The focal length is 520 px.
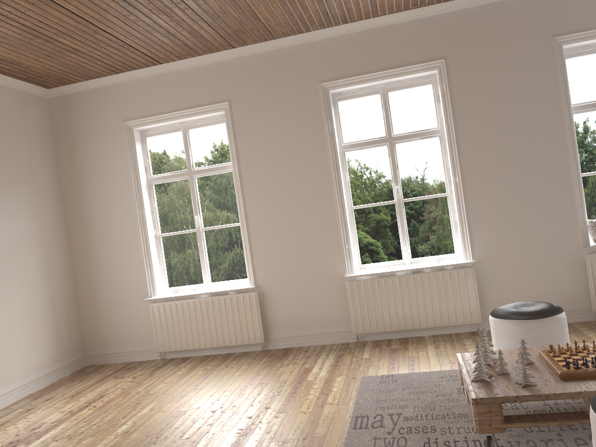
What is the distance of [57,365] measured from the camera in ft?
17.5

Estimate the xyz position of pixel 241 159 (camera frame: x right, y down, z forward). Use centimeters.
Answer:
(-58, -66, 533)

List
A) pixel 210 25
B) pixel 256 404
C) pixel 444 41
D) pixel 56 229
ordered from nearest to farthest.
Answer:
1. pixel 256 404
2. pixel 210 25
3. pixel 444 41
4. pixel 56 229

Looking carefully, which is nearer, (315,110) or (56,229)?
(315,110)

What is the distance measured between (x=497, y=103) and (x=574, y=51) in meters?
0.87

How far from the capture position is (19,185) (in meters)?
5.16

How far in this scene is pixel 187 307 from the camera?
542 centimetres

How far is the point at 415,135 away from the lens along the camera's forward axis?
5133 millimetres

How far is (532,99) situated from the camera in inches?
187

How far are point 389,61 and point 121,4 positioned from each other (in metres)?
2.47

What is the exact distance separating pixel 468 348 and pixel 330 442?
1.92m

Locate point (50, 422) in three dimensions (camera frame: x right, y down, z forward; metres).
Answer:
(-1.91, 1.54, 3.98)

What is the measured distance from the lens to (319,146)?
5.16 m

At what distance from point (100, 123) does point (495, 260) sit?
4338 mm

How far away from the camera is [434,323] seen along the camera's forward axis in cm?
491

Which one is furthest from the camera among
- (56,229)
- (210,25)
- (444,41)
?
(56,229)

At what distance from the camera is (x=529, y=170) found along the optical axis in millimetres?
4764

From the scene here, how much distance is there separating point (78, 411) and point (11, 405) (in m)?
0.92

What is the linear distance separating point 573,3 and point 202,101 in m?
3.62

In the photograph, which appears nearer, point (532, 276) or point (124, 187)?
point (532, 276)

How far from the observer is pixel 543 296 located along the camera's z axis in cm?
478

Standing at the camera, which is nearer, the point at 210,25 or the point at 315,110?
the point at 210,25

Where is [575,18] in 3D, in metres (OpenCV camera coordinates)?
(2.50, -1.84, 4.64)
